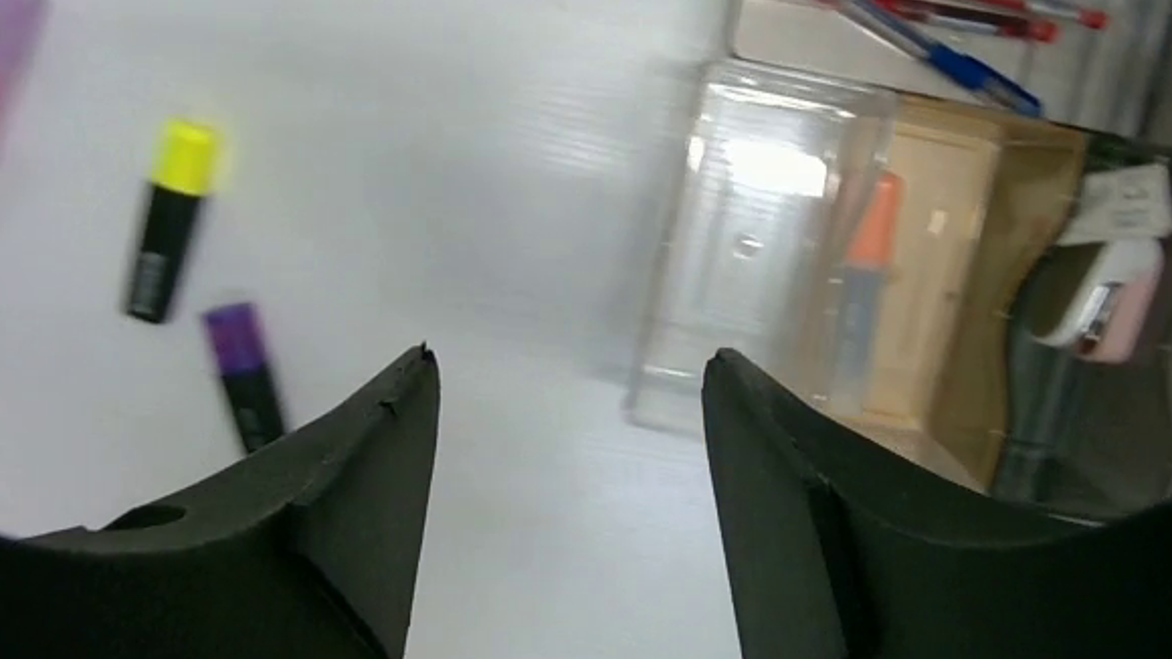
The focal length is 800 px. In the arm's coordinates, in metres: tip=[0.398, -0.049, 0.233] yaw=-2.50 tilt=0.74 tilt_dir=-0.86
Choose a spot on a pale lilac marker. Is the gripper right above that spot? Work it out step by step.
Pale lilac marker: pixel (13, 5)
Spot straight below the gripper: (608, 231)
Error right in the picture ≈ -0.296 m
Error up in the picture ≈ 0.115 m
Picture right, in the arm's axes = (cos(yaw), sin(yaw)) = (cos(-2.50), sin(-2.50)) = (-0.801, -0.598)
Picture up, in the arm's axes = (-sin(yaw), cos(yaw)) = (0.598, -0.801)
Move = error right · picture right + error up · picture up = -0.296 · (-0.801, -0.598) + 0.115 · (0.598, -0.801) = (0.306, 0.085) m
Goal = tip + move = (0.398, -0.049) + (0.306, 0.085) = (0.704, 0.036) m
Length of the move = √(0.306² + 0.085²) = 0.318 m
Lined up (within 0.02 m)? 0.318 ≥ 0.02, so no
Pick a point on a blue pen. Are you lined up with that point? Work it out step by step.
Blue pen: pixel (972, 75)
Spot straight below the gripper: (608, 231)
Error right in the picture ≈ 0.169 m
Error up in the picture ≈ 0.075 m
Picture right, in the arm's axes = (cos(yaw), sin(yaw)) = (cos(-2.50), sin(-2.50)) = (-0.801, -0.598)
Picture up, in the arm's axes = (-sin(yaw), cos(yaw)) = (0.598, -0.801)
Move = error right · picture right + error up · picture up = 0.169 · (-0.801, -0.598) + 0.075 · (0.598, -0.801) = (-0.091, -0.161) m
Goal = tip + move = (0.398, -0.049) + (-0.091, -0.161) = (0.307, -0.210) m
Length of the move = √((-0.091)² + (-0.161)²) = 0.185 m
Lined up (within 0.02 m)? 0.185 ≥ 0.02, so no
